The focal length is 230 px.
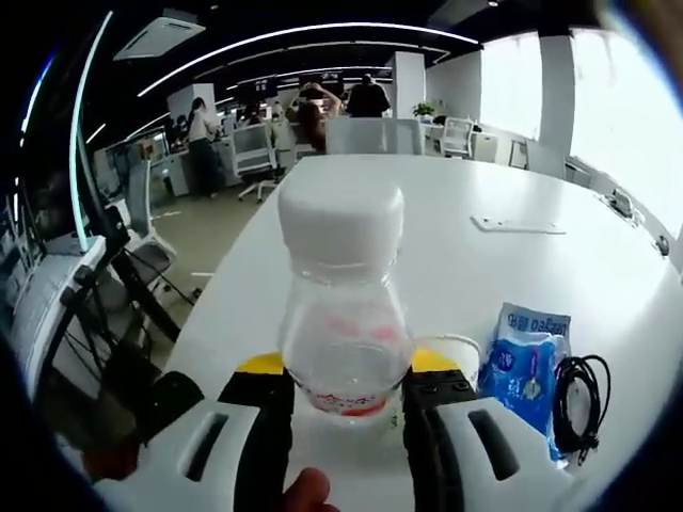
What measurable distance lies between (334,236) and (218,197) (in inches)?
132.35

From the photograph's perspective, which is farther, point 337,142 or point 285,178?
point 337,142

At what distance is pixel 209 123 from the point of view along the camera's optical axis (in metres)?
2.308

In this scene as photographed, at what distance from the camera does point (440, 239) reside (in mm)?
341

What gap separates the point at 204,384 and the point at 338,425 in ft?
0.439

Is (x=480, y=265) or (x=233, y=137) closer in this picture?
(x=480, y=265)

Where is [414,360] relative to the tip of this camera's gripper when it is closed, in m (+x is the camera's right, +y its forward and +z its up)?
(0.033, -0.031, 0.002)

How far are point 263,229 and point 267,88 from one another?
325.3 centimetres

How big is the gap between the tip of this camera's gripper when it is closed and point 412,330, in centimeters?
11.4

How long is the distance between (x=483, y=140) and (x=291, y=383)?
3617 millimetres

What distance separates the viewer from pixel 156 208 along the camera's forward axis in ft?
8.692

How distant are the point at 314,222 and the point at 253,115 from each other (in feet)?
9.023

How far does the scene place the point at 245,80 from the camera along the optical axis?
89.92 inches

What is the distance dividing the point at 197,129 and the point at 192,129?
3.73 inches

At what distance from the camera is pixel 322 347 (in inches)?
2.86

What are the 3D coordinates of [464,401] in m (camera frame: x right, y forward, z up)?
(0.041, 0.058, -0.051)

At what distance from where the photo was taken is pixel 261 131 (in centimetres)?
203.9

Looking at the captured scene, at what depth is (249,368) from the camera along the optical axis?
85 millimetres

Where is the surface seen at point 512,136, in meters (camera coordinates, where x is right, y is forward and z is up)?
(2.614, 2.498, 1.880)

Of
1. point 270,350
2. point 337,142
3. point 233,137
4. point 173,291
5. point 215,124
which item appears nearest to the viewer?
point 270,350

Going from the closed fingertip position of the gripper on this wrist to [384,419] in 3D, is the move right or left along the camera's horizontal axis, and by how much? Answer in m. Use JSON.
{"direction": "right", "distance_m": 0.031}

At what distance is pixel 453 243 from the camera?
0.329 meters

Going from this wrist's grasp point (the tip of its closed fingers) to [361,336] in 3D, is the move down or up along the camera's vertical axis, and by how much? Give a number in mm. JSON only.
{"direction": "up", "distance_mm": 23}

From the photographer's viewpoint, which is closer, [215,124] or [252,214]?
[252,214]

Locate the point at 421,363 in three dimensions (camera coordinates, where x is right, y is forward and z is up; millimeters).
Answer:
(33, 90, -49)

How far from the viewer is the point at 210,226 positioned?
2075 millimetres

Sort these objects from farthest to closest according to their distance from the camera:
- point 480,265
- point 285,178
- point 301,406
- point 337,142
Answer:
1. point 337,142
2. point 285,178
3. point 480,265
4. point 301,406
